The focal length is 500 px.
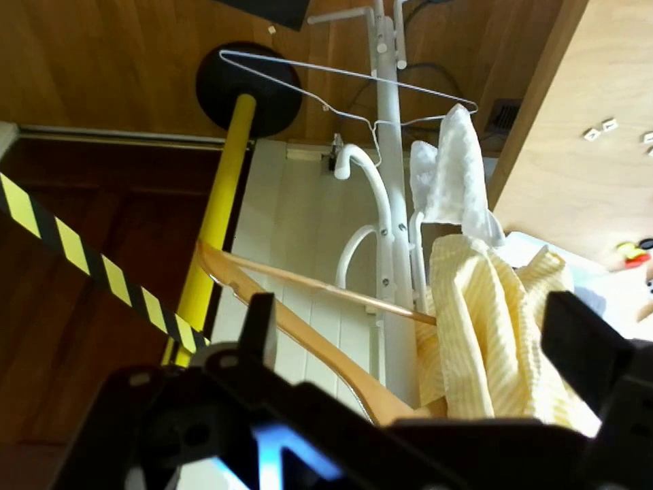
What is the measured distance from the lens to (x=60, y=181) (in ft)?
5.536

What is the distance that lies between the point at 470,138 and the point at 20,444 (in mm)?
1176

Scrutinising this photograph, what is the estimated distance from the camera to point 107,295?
1411 millimetres

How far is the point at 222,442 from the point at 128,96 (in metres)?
1.773

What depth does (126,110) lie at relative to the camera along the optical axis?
67.73 inches

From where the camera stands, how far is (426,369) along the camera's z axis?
1.850 feet

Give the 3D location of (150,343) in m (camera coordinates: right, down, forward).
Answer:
(-0.468, 0.262, 1.320)

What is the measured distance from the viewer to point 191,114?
1722 mm

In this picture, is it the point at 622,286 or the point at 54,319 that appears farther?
the point at 54,319

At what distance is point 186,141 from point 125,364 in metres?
0.865

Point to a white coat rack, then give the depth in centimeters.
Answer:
(389, 115), 84.6 centimeters

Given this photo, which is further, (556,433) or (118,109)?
(118,109)

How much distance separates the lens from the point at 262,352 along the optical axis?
4.93 inches

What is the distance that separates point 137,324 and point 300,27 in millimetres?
967

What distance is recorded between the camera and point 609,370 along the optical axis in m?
0.126

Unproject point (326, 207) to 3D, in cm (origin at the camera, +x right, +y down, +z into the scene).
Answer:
(-0.2, -12.2, 162.4)

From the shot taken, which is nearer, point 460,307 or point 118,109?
point 460,307

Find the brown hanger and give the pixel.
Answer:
(322, 339)

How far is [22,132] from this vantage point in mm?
1807
